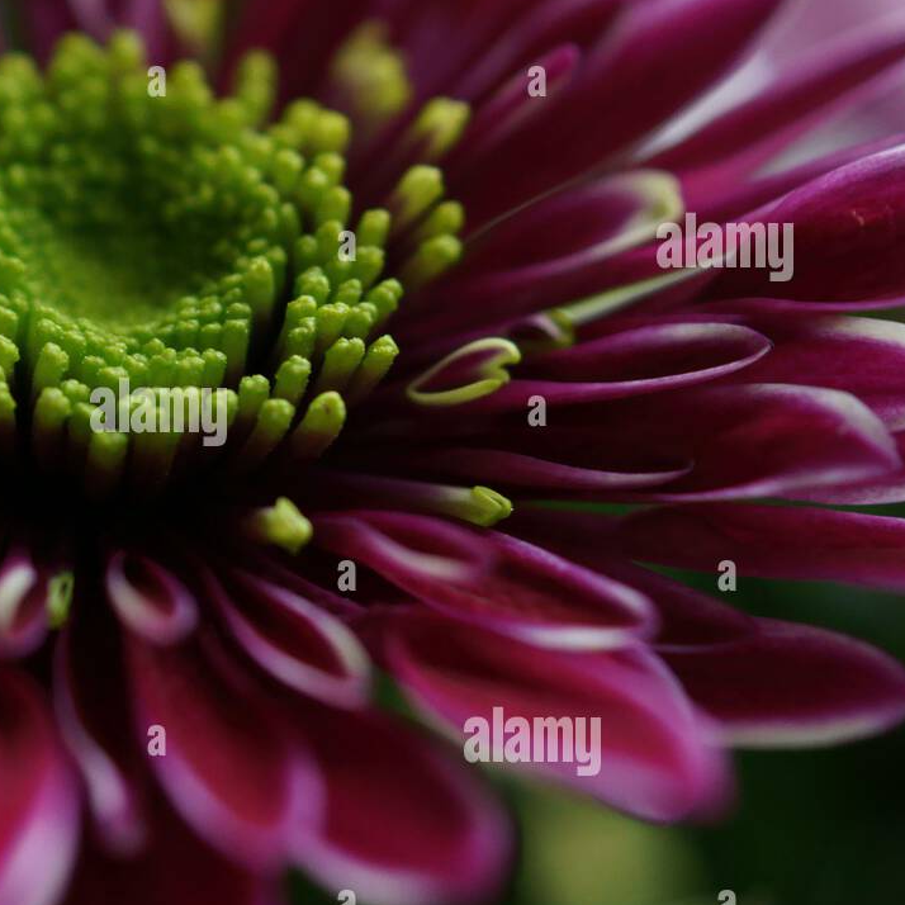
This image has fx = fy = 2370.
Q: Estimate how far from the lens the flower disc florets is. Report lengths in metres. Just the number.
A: 0.094
